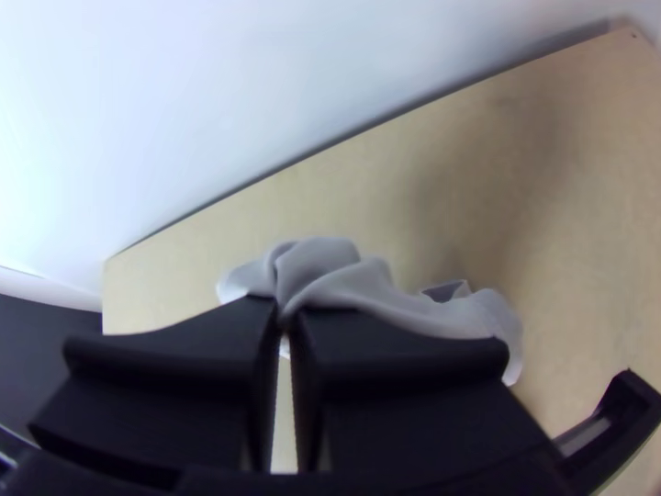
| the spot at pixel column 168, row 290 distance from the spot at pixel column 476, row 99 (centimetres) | 57 |
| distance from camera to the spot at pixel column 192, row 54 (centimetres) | 25 |
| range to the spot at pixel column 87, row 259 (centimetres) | 65 |
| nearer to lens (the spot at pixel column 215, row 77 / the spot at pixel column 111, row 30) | spot at pixel column 111, row 30 |
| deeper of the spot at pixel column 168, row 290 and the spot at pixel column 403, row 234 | spot at pixel column 168, row 290 |
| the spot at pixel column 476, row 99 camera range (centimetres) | 32 |
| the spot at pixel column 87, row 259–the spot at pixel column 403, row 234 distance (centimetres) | 78 |
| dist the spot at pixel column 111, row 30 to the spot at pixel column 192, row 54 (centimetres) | 9 |
